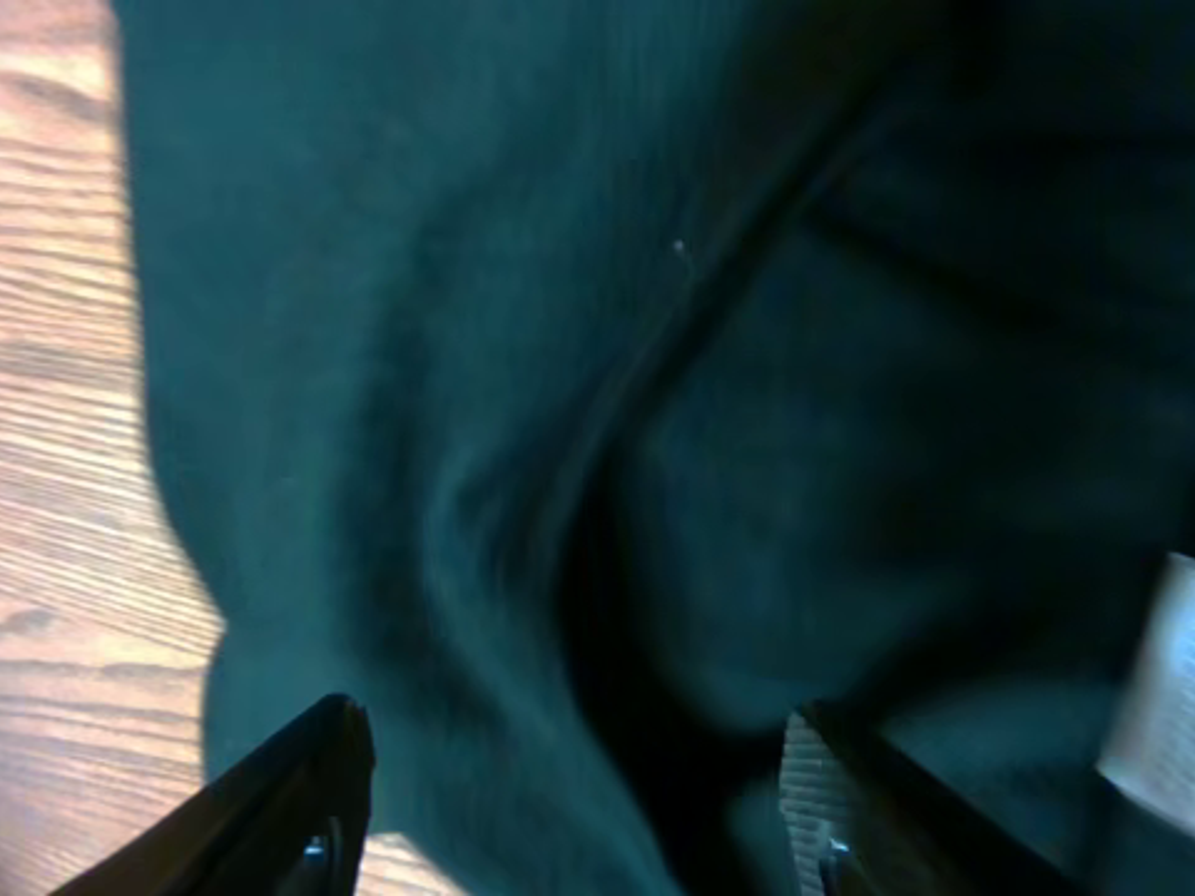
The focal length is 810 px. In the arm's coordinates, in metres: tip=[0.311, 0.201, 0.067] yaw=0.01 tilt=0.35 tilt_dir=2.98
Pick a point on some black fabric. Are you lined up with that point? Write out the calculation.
Black fabric: pixel (740, 334)
Where the gripper would land: (705, 491)
Error right in the image: about 0.005 m
Error up in the image: about 0.032 m
Image right, in the arm's axes = (cos(yaw), sin(yaw)) = (cos(0.01), sin(0.01)) = (1.000, 0.010)
Image up, in the arm's axes = (-sin(yaw), cos(yaw)) = (-0.010, 1.000)
Move = error right * image right + error up * image up = 0.005 * (1.000, 0.010) + 0.032 * (-0.010, 1.000) = (0.005, 0.032) m
Target = tip + move = (0.311, 0.201) + (0.005, 0.032) = (0.316, 0.233) m
Length of the move = sqrt(0.005^2 + 0.032^2) = 0.032 m
Lined up (within 0.02 m)? 0.032 >= 0.02, so no
